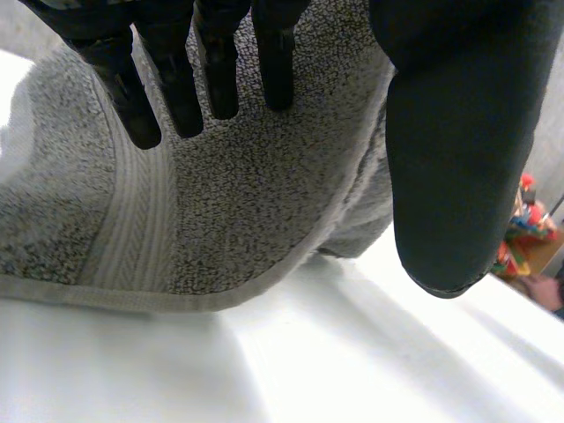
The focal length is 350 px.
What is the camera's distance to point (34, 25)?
0.51 m

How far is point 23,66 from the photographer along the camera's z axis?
1.589 feet

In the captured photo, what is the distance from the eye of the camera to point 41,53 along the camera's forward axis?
535 millimetres
